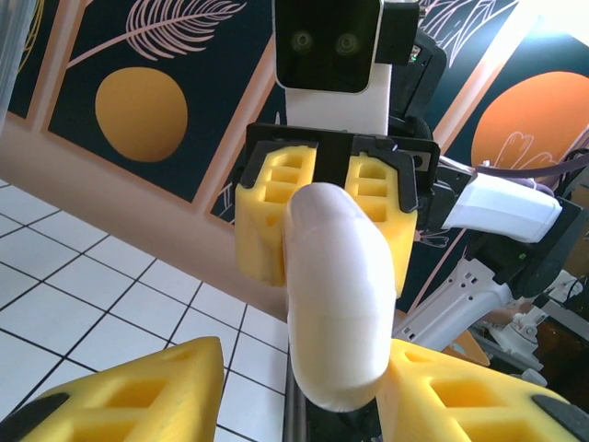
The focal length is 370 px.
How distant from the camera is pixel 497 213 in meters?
0.353

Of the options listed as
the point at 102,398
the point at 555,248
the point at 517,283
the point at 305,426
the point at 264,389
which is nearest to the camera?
the point at 102,398

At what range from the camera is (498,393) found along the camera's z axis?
0.064 m

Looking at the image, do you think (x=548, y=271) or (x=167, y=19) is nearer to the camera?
(x=548, y=271)

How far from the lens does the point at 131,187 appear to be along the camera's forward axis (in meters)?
0.733

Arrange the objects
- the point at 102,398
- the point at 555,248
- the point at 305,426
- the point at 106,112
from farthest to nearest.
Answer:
1. the point at 106,112
2. the point at 305,426
3. the point at 555,248
4. the point at 102,398

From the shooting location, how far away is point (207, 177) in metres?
0.728

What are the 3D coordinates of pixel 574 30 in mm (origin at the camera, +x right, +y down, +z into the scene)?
(492, -335, 630)

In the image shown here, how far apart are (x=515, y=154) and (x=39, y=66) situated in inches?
36.00

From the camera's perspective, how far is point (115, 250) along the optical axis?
66.4 centimetres

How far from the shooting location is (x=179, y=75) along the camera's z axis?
0.667m

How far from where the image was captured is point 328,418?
0.499m

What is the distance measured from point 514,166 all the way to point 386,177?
703 mm

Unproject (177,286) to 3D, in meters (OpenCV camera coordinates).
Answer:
(-0.212, 0.117, 0.668)

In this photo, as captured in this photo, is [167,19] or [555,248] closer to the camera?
[555,248]

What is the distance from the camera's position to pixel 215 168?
2.368 ft

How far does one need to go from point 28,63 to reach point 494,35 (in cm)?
84.1

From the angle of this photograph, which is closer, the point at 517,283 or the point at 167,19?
the point at 517,283

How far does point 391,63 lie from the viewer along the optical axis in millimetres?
157

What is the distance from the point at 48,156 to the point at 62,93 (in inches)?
5.03

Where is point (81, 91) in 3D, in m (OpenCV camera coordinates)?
(-0.396, -0.246, 0.676)

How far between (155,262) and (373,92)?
624mm

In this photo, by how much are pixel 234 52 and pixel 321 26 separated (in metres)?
0.571
